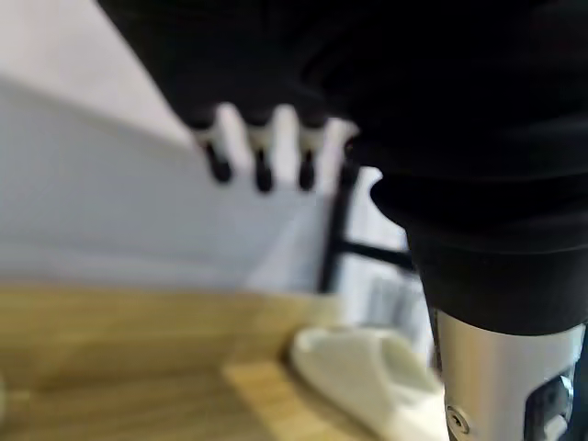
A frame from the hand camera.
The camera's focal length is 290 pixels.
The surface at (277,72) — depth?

I'd estimate 8 centimetres.

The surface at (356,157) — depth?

I'd estimate 7 centimetres.

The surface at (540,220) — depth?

I'd estimate 6 centimetres.

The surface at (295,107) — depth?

I'd estimate 11 centimetres.

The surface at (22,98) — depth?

I'd estimate 20 centimetres.

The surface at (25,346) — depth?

I'd estimate 21 centimetres.

